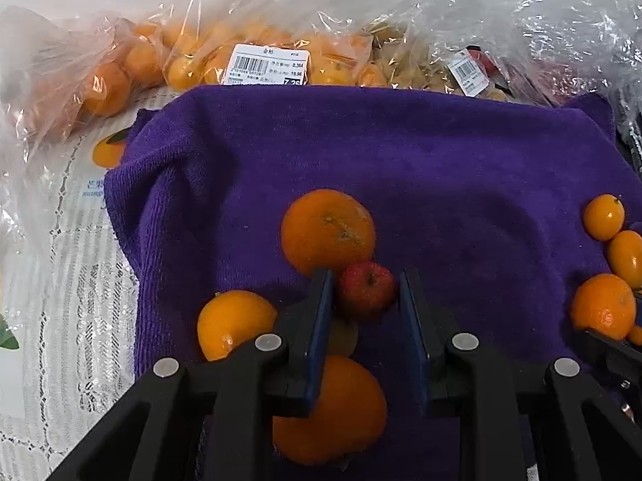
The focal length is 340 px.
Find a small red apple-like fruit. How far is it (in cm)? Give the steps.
Position in the image: (365, 290)
Edge pixels: (366, 262), (366, 321)
Apparent size = 321 − 262 = 59 px
Real size ≈ 2.0 cm
Distance = focal length × real size / apparent size = 340 × 2.0 / 59 = 11.5 cm
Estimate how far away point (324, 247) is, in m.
0.134
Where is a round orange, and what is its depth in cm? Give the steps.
Position in the image: (326, 226)
Edge pixels: (280, 235), (374, 227)
Apparent size = √((374 − 280)² + (235 − 227)²) = 94 px
Real size ≈ 4.0 cm
Distance = focal length × real size / apparent size = 340 × 4.0 / 94 = 14.5 cm
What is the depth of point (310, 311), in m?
0.091
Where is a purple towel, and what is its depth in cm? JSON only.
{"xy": [475, 193], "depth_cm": 20.9}
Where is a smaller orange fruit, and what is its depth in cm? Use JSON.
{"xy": [625, 251], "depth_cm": 17.8}
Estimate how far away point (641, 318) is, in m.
0.135
